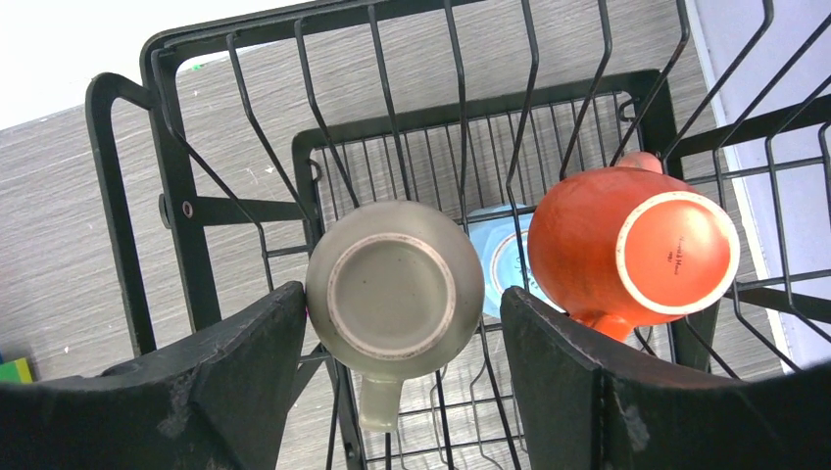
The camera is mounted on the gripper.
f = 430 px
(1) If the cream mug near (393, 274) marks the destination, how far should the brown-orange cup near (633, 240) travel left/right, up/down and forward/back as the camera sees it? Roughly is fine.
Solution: Left by 74 millimeters, down by 10 millimeters, back by 3 millimeters
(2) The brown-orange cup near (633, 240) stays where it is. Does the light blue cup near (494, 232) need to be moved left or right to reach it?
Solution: Right
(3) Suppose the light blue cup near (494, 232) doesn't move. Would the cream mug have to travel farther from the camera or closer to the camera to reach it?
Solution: Farther
